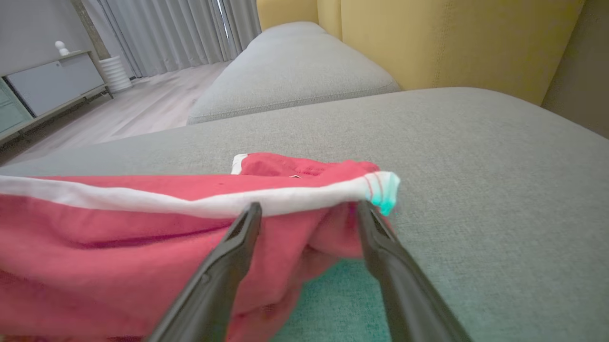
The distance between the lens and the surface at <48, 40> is 2.126 meters.
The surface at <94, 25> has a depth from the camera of 2.460 meters.
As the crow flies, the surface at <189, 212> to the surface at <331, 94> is 0.502 meters.
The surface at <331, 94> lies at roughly 0.545 meters from the camera.
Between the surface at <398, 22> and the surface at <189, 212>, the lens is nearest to the surface at <189, 212>.
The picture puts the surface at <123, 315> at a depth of 0.112 meters.
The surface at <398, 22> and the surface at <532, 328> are 0.709 meters apart.
